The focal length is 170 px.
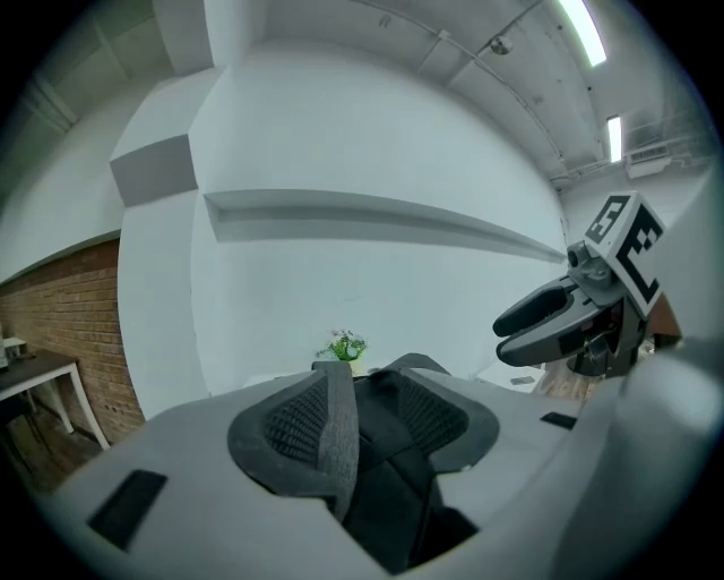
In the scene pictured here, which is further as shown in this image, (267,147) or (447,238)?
(447,238)

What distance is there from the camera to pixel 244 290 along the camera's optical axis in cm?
66.3

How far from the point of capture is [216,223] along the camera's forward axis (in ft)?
1.957

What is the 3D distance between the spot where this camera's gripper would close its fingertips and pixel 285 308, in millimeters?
703

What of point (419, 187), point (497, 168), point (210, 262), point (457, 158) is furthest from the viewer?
point (497, 168)

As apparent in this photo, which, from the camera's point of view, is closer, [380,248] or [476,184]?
[380,248]

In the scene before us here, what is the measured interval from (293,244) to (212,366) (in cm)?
60.9

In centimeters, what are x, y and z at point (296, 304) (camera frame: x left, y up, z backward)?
(29.1, -7.3, -73.7)

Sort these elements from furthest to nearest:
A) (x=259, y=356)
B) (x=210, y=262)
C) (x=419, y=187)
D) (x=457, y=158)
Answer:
(x=457, y=158) → (x=419, y=187) → (x=259, y=356) → (x=210, y=262)

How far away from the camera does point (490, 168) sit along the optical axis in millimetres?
1075

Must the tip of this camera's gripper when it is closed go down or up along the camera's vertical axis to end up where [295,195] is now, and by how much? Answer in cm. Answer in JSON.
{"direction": "up", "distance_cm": 43.0}

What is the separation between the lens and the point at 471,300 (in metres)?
1.107

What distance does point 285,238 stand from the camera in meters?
0.718

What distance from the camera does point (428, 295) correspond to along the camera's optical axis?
3.184 feet

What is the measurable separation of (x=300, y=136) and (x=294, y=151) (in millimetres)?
96

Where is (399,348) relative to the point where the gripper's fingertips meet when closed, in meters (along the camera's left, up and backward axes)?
(-0.201, -0.281, -0.797)

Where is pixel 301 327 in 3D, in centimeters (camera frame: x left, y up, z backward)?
(27.4, -18.2, -74.3)

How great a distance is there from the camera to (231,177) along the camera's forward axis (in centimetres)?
49.7

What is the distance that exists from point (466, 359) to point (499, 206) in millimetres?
1214

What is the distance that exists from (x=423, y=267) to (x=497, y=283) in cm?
83.5

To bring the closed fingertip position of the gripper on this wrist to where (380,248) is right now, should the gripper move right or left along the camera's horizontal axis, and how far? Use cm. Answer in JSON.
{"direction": "right", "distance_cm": 8.8}

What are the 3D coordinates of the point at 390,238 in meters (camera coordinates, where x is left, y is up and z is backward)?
(-0.154, 0.265, -0.889)

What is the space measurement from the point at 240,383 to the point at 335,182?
99.5 cm

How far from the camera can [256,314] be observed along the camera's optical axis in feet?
2.227

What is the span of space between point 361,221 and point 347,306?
0.431m

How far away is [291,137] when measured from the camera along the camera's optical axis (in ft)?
1.880

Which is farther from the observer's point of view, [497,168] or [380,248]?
[497,168]
